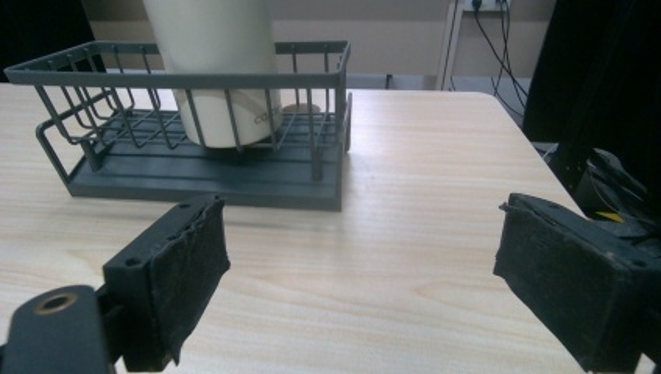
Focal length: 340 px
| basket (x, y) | (194, 78) |
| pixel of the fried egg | not in the image |
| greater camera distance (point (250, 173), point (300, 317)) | point (250, 173) |
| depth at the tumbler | 21.4 centimeters |
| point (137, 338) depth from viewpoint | 6.6 centimeters |
